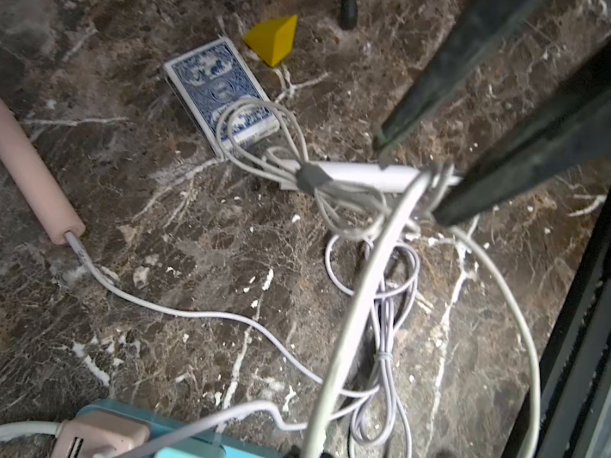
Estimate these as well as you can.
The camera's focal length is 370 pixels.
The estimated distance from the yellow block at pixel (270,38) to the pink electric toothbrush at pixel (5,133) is 23.0 centimeters.
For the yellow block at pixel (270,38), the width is 4.7 centimeters.
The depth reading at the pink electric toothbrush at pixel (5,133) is 28.3 centimeters.
